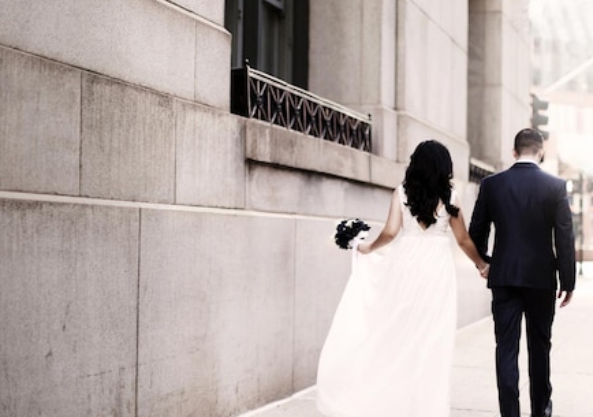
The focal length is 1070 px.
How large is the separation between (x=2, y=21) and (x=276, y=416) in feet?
12.5

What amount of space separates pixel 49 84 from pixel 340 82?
21.5 feet

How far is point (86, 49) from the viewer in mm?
5915

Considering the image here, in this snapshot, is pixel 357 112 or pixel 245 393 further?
pixel 357 112

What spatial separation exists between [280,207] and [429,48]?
5832 millimetres

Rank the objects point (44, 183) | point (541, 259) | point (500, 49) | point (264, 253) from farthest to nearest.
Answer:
point (500, 49), point (264, 253), point (541, 259), point (44, 183)

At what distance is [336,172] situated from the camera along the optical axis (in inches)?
382

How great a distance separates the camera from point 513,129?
20.3m

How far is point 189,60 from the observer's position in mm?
7143

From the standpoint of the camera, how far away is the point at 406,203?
6.92m

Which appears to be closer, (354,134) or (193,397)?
(193,397)

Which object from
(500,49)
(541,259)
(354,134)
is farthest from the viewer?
(500,49)

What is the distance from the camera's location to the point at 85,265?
5678 millimetres

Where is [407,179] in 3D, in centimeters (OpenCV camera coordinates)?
(72, -18, 689)

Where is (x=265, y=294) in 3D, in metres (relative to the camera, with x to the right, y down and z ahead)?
(-0.24, 0.66, 8.20)

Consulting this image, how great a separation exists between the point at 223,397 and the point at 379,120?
511 centimetres

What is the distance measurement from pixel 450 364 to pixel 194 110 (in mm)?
2349

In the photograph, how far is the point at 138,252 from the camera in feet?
20.4

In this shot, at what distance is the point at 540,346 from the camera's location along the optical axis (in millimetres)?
6989

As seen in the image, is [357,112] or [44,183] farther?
[357,112]

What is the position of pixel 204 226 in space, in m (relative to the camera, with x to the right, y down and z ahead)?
(-0.61, 0.12, 7.10)

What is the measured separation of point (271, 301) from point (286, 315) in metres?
0.36

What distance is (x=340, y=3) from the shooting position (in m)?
11.6
